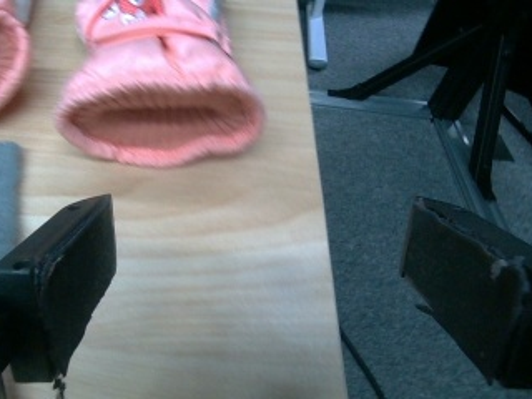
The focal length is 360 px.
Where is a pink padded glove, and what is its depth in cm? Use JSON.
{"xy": [160, 107], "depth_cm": 17.0}
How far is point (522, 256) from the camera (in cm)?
6.5
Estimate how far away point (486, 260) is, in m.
0.068
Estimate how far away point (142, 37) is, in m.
0.177
